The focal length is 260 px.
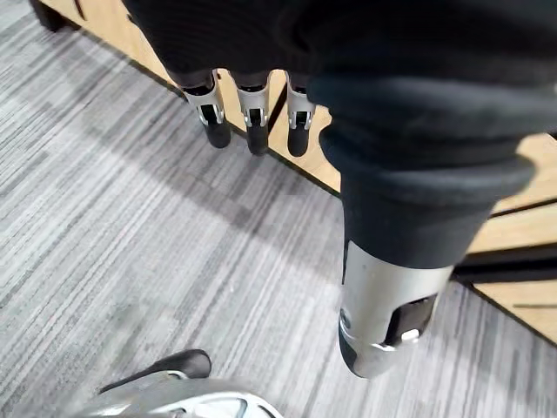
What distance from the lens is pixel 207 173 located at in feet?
2.078

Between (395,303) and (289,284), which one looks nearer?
(395,303)

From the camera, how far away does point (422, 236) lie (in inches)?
2.56

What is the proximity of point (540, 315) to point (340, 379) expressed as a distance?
58.8cm

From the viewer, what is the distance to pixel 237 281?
580mm

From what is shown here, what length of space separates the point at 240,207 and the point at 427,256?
0.584 m

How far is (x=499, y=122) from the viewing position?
0.048 m

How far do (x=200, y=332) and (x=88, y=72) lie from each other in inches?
25.81

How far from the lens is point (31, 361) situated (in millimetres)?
438

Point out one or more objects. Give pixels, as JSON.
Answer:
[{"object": "produce stand", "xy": [522, 235]}]

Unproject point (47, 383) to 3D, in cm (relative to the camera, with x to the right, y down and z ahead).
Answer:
(-40.0, 27.9, 43.5)

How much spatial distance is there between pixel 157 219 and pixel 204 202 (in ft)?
0.352

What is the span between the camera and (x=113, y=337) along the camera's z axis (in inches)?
19.06

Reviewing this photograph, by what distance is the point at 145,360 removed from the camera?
1.597 ft

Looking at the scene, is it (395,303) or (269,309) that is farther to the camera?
(269,309)

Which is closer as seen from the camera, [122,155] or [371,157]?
[371,157]

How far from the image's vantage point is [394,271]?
0.241 feet

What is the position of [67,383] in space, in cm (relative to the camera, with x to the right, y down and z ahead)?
(-37.1, 28.3, 44.4)
